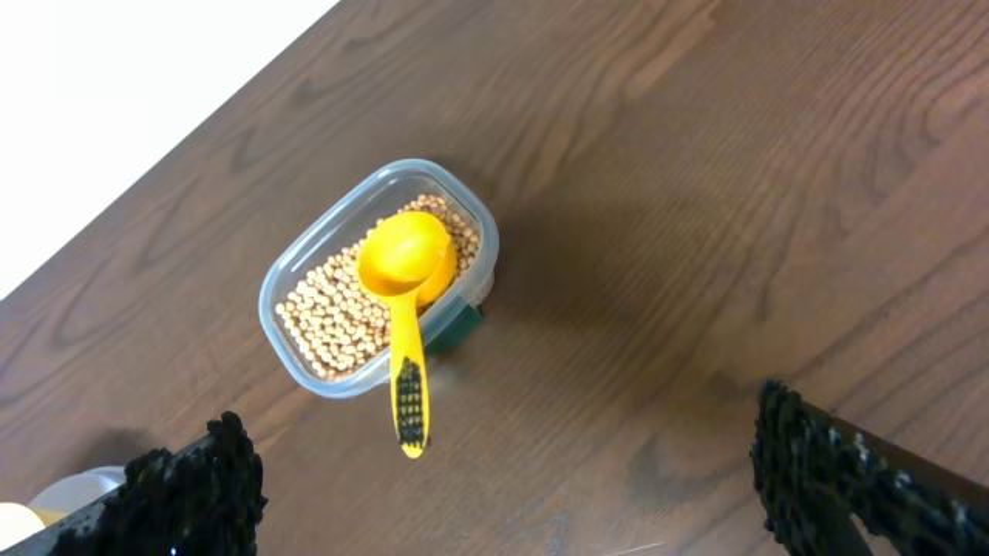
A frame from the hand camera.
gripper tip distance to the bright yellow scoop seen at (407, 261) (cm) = 25
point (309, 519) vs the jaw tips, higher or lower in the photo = lower
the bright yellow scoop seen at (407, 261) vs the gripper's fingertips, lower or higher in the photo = higher
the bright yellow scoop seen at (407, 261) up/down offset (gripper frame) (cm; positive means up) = -6
